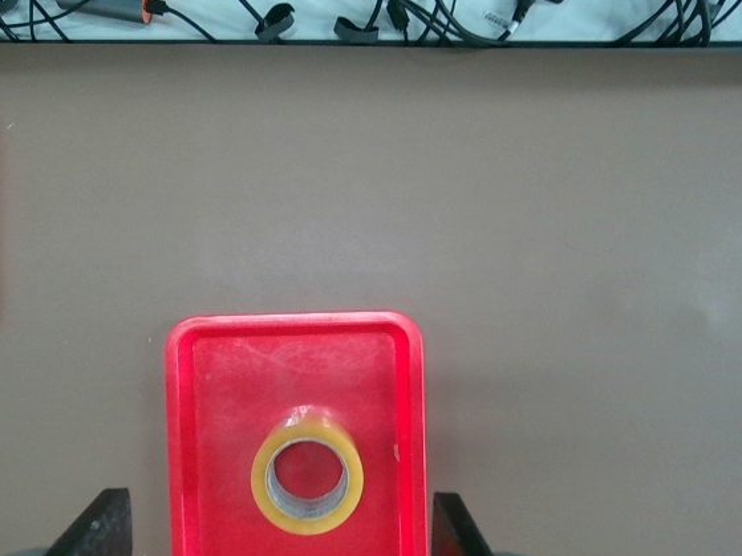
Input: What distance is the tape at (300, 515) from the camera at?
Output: About 0.514 meters from the camera.
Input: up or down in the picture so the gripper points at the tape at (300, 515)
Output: Down.
